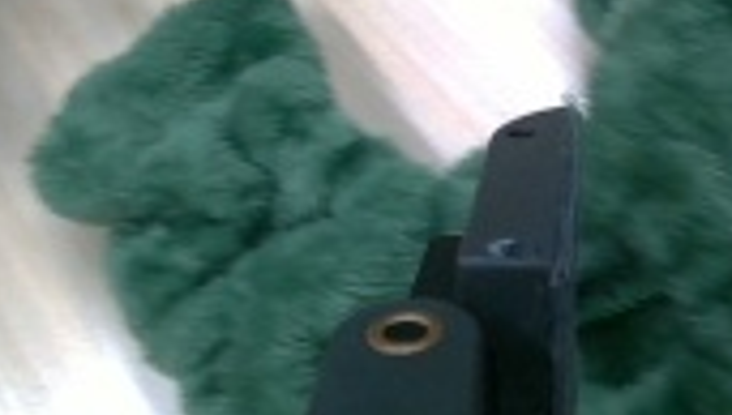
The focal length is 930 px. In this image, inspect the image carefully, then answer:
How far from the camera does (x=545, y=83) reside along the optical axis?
0.674 ft

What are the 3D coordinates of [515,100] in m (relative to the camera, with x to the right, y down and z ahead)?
(0.033, -0.024, 0.206)

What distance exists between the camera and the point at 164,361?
0.573 ft

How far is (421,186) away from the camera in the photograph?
16.5 cm

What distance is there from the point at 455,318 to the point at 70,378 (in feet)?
0.510

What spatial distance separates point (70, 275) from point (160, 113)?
0.161ft

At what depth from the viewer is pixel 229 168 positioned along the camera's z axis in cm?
17.6

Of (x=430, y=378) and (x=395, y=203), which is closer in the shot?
(x=430, y=378)

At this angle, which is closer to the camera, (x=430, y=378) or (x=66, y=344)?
(x=430, y=378)

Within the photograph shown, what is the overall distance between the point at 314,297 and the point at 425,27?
3.35 inches

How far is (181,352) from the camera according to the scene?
0.169 meters

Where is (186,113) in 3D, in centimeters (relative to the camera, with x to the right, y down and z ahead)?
(-3.3, -1.8, 18.9)

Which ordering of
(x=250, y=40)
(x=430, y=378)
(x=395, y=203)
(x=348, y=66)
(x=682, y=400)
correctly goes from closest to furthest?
1. (x=430, y=378)
2. (x=682, y=400)
3. (x=395, y=203)
4. (x=250, y=40)
5. (x=348, y=66)

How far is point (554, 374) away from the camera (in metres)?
0.071

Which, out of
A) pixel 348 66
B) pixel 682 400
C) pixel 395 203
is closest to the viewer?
pixel 682 400

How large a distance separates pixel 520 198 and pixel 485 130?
0.420 ft

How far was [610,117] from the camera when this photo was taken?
149 mm

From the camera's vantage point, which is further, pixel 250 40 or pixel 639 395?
pixel 250 40

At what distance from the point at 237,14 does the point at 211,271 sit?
57 mm

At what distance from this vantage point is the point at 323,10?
23.3cm

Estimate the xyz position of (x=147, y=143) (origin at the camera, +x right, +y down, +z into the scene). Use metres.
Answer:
(-0.039, -0.013, 0.187)

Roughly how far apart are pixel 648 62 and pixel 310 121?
6.4 cm

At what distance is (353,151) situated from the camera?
174mm
